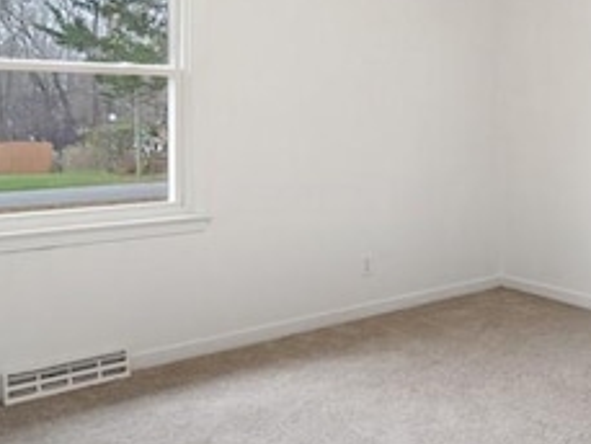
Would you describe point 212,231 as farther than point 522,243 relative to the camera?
No

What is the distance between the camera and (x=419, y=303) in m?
4.73

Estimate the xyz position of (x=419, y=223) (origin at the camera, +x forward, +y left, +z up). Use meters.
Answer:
(4.71, -0.80, -0.01)

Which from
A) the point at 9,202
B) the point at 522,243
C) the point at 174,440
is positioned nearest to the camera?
the point at 174,440

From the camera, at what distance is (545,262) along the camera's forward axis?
4.66 metres

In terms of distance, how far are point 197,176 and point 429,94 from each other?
1574 mm

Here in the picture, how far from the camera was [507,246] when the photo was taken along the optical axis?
4976mm

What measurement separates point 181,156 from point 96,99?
0.47 metres

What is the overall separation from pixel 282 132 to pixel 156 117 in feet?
2.12

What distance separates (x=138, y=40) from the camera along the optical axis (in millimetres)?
3865

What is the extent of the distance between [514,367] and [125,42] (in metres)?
2.46

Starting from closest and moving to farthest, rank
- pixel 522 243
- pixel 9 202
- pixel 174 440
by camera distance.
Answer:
pixel 174 440
pixel 9 202
pixel 522 243

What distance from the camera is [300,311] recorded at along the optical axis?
4376 millimetres

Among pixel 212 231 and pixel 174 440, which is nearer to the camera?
pixel 174 440

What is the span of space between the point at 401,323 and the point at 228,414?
137cm

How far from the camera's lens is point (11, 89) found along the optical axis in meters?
3.67

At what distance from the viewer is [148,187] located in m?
4.01

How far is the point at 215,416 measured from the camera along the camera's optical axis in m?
3.30

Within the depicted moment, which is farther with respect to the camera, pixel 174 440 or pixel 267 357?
pixel 267 357

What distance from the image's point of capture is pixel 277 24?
4096 millimetres

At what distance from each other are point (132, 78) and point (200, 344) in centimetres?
138

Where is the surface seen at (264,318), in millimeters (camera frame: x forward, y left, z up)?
(4281, 119, -505)

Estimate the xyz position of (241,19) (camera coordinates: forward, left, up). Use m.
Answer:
(3.99, 0.27, 1.08)
